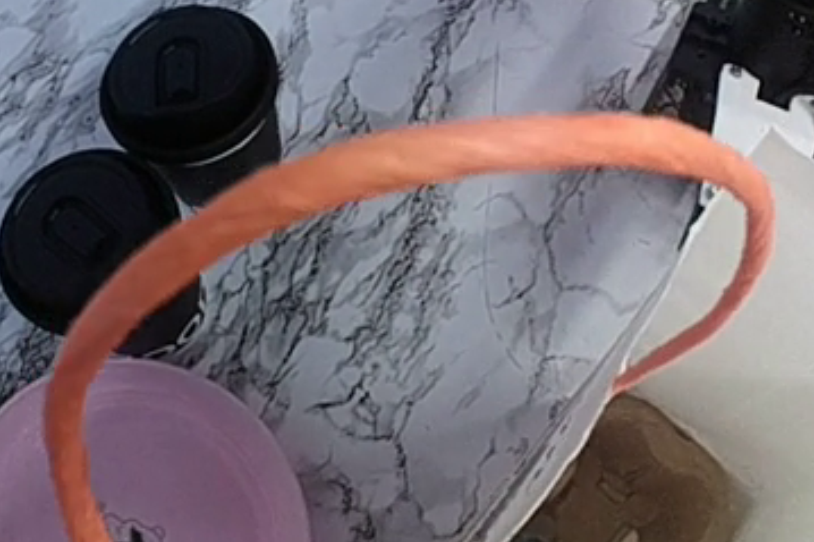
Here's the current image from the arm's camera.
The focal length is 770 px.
How wide is the black lid at 189,85, so I know how far to open the claw? Roughly is fine.

approx. 8 cm

what is distance of the black lid at 189,85 to the camera
Roughly is fine.

approx. 35 cm

depth of the pink plate
Roughly is fine.

approx. 38 cm

